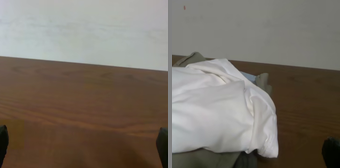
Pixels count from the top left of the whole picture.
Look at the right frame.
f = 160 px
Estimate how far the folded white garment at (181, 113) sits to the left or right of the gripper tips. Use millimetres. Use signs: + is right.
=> -83
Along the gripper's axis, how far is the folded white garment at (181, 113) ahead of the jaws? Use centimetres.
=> 9.8
